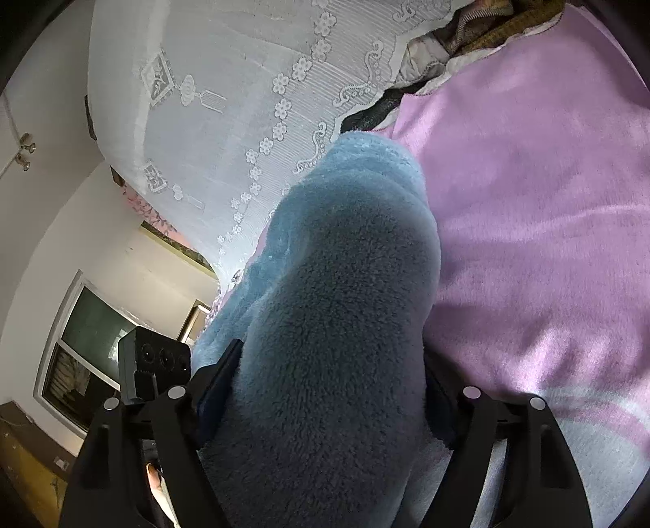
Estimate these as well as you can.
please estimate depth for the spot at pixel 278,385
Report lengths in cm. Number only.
7.6

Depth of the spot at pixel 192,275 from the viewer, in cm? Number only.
162.3

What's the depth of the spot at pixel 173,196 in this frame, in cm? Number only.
81.0

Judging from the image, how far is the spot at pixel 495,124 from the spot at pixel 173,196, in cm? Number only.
101.5

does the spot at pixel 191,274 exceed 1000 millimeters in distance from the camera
yes

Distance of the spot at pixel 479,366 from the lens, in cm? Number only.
8.3

